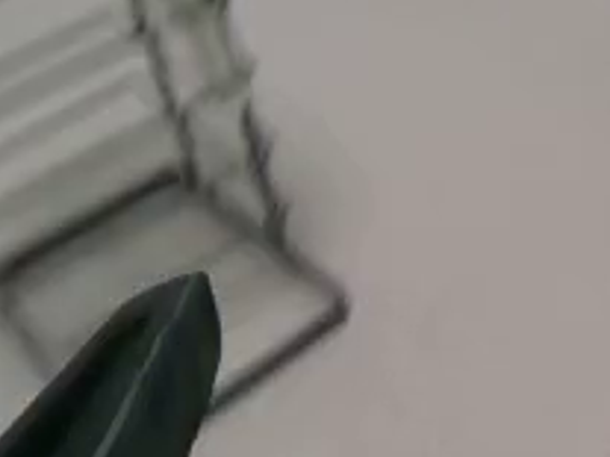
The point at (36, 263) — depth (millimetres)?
Roughly 431 millimetres.
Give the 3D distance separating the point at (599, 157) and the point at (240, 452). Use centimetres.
Roughly 21.0 centimetres.
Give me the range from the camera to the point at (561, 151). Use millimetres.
Roughly 434 millimetres.
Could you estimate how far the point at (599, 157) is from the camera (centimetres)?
Roughly 42.6 centimetres.
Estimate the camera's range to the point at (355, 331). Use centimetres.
Roughly 37.3 centimetres.
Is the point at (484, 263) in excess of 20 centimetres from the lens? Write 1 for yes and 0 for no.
1
